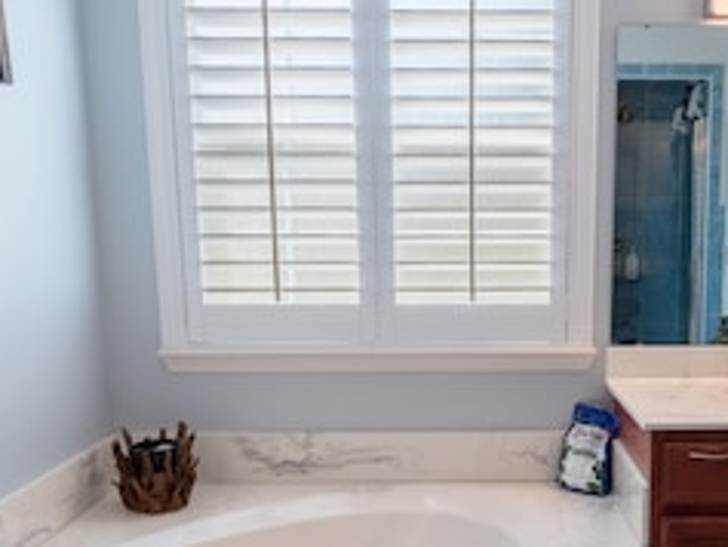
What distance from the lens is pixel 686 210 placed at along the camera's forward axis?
7.69 ft

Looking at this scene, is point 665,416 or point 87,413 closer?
point 665,416

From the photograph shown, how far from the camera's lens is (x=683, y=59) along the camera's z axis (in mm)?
2321

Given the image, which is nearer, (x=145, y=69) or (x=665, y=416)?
(x=665, y=416)

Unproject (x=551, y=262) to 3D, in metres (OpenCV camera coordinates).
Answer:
(0.58, -0.03, 2.41)

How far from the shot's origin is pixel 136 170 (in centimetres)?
258

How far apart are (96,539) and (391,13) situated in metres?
1.67

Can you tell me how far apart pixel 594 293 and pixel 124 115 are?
1.49 meters

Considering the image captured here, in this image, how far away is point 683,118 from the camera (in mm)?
2330

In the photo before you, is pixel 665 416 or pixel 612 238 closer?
pixel 665 416

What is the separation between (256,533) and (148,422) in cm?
58

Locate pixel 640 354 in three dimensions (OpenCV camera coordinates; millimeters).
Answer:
(868, 255, 2387)

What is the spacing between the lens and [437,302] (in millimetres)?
2455

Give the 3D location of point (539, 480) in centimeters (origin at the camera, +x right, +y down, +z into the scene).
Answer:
(57, 66, 246)

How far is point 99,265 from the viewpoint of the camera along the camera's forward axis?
2.59 m

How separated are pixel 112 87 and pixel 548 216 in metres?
1.33

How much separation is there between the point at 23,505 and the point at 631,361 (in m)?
1.72

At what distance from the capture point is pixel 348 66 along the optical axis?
2.44m

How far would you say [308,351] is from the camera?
8.22 feet

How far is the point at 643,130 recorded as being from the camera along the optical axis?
2.36m

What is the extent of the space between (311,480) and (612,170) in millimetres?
1338
